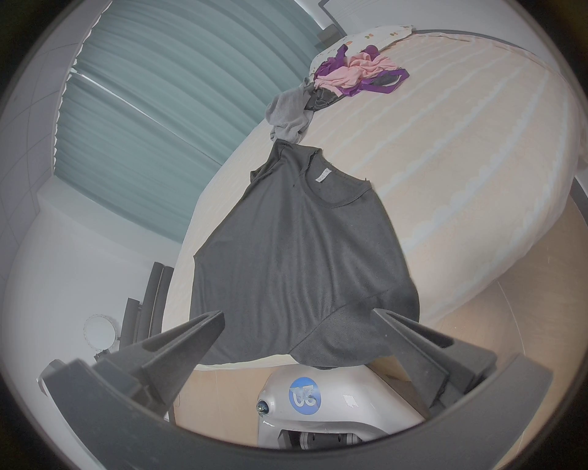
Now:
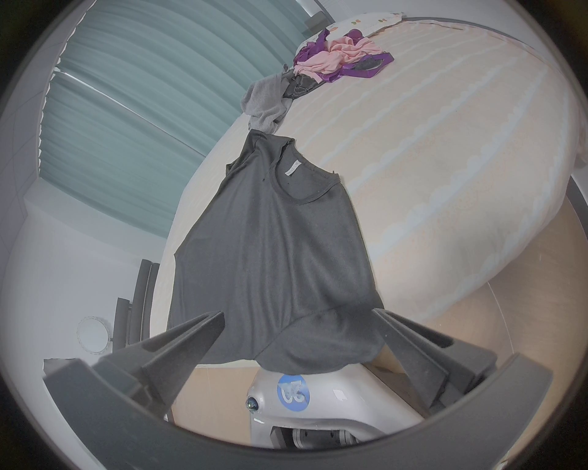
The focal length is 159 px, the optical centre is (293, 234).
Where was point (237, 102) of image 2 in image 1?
[254, 113]
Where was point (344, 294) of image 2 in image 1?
[383, 282]
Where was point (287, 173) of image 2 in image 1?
[317, 180]
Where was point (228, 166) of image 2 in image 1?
[252, 173]
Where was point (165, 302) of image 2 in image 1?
[182, 303]
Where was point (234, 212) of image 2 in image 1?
[263, 215]
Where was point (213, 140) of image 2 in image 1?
[228, 149]
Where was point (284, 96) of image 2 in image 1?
[306, 108]
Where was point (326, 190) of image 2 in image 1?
[359, 195]
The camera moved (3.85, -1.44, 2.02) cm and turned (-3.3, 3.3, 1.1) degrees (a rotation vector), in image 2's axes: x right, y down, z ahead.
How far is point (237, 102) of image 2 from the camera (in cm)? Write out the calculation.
In image 1: (254, 113)
Lens distortion: too large to triangulate
Depth by eye ≈ 118.4 cm
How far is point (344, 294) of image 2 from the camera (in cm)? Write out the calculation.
In image 1: (383, 282)
Lens distortion: too large to triangulate
Depth by eye ≈ 13.5 cm
